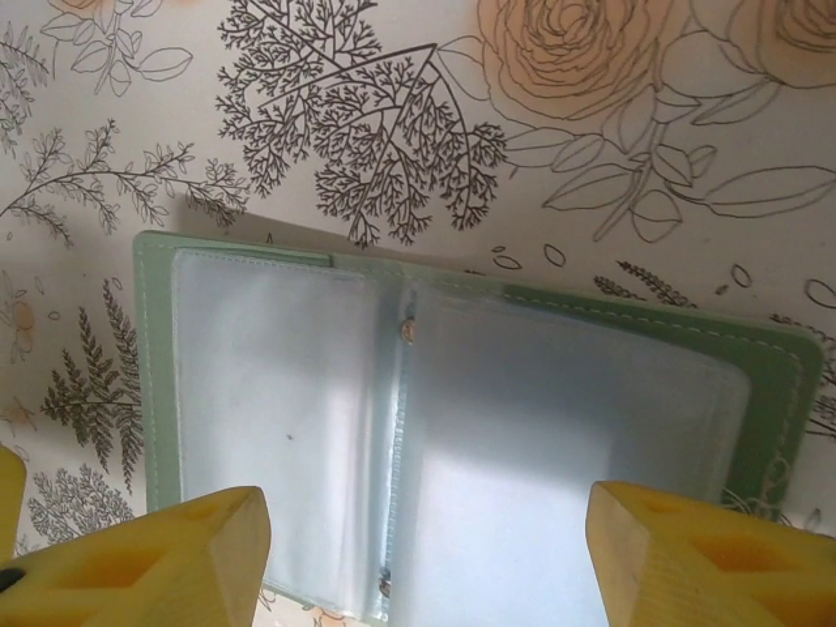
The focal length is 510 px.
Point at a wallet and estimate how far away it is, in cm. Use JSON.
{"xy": [425, 418], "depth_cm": 12.6}
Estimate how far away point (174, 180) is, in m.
0.147
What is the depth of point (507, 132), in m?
0.107
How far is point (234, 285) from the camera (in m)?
0.143
